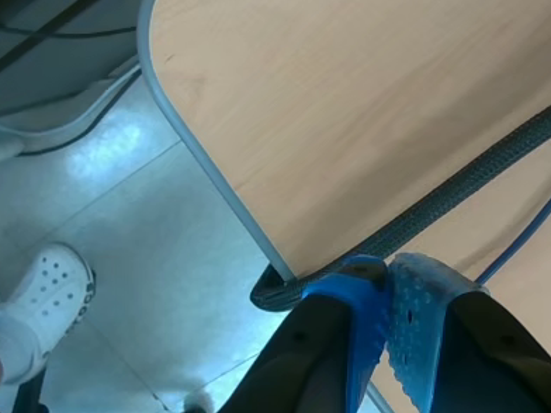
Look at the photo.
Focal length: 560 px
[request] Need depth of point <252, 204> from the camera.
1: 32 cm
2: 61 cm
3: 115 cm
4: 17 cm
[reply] 1: 32 cm
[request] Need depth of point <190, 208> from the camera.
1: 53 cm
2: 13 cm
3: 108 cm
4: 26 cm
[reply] 3: 108 cm
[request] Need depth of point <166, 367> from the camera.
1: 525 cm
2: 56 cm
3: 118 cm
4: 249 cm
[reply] 3: 118 cm
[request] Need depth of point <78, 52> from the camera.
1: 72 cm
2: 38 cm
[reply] 1: 72 cm
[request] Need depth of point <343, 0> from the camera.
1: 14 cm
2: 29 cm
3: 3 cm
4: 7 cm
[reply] 2: 29 cm
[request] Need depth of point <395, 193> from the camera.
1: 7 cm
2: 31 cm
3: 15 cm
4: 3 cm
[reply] 2: 31 cm
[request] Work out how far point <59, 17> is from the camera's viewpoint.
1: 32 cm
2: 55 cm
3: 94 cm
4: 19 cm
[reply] 2: 55 cm
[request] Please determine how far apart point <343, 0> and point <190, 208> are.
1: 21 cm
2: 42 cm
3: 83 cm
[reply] 3: 83 cm
